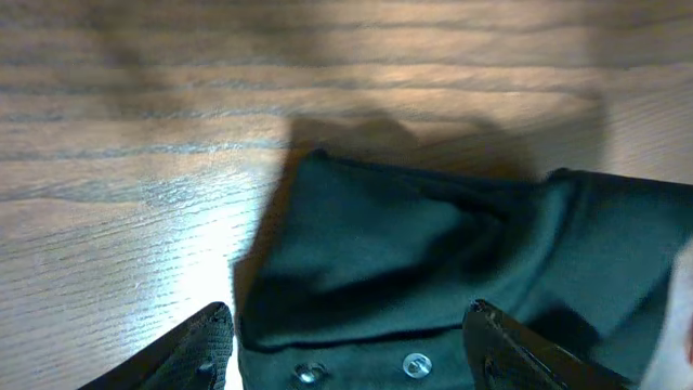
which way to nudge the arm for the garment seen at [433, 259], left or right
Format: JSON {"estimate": "right"}
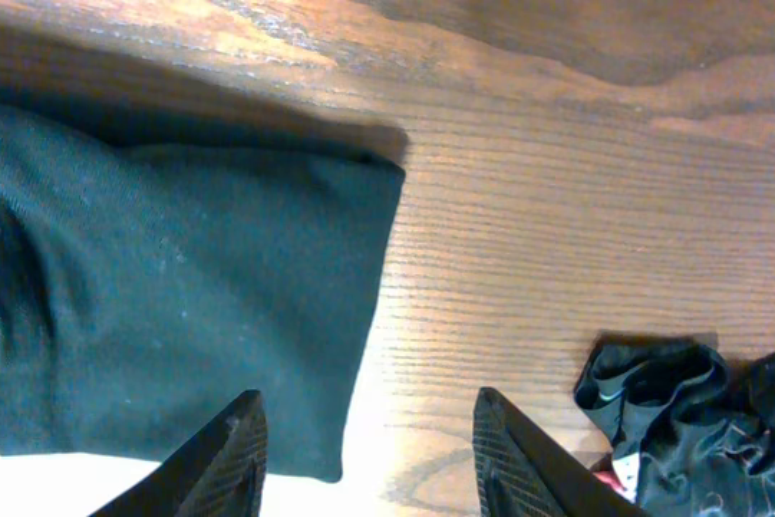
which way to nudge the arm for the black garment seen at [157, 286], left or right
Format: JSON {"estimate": "left"}
